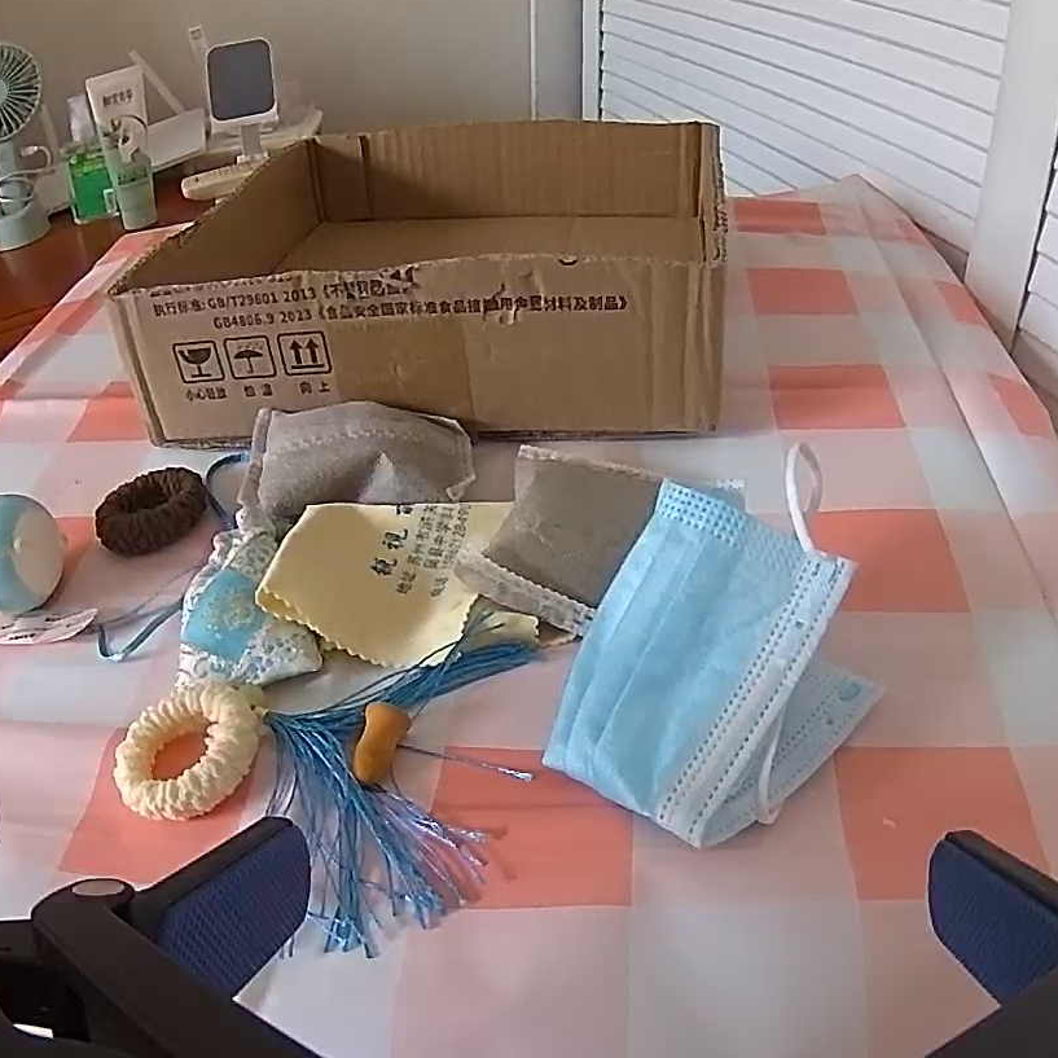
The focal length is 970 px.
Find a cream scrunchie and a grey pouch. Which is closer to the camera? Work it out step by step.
Cream scrunchie: at (227, 718), depth ≈ 26.4 cm
Grey pouch: at (334, 455), depth ≈ 34.6 cm
Comparison: 26.4 < 34.6
Closer to the camera: cream scrunchie
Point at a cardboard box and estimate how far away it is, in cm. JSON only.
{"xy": [508, 280], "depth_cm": 34.1}
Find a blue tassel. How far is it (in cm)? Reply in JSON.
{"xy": [393, 864], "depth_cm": 24.5}
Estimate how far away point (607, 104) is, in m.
1.055
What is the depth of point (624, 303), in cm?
34.6
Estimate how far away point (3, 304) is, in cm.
67.4
